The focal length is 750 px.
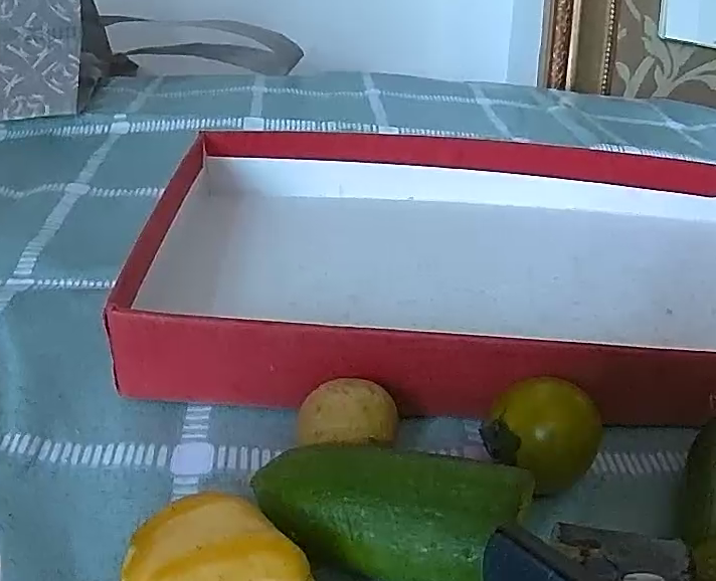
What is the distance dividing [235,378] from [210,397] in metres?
0.01

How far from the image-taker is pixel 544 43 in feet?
2.35

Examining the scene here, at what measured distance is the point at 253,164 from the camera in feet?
1.27

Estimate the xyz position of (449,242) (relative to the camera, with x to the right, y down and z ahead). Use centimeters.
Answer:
(4.3, -2.3, 35.1)

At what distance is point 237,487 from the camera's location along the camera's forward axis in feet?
0.69

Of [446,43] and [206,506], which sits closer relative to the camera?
[206,506]

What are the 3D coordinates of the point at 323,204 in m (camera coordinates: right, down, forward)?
(-0.017, -0.044, 0.381)

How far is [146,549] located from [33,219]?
24.7 cm

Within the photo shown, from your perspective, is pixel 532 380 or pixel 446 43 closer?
pixel 532 380

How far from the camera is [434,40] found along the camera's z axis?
800 millimetres

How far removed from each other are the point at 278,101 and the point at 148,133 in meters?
0.12

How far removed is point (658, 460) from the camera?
0.753ft

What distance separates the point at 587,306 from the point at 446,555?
17.4cm

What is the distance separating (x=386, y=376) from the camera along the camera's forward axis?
23.3 cm

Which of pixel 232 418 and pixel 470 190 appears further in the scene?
pixel 470 190

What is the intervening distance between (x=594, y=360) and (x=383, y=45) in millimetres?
644

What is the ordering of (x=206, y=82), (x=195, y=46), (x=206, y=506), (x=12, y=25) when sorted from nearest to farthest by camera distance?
(x=206, y=506)
(x=12, y=25)
(x=206, y=82)
(x=195, y=46)

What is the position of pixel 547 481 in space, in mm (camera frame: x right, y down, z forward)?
(55, 53, 206)

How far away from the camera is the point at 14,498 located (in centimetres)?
19.3

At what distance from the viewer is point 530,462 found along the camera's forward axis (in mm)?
204

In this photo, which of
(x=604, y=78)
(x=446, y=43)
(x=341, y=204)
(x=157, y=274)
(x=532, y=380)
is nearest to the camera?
(x=532, y=380)

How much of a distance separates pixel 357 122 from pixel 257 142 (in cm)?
14.7

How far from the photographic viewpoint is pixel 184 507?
6.63 inches
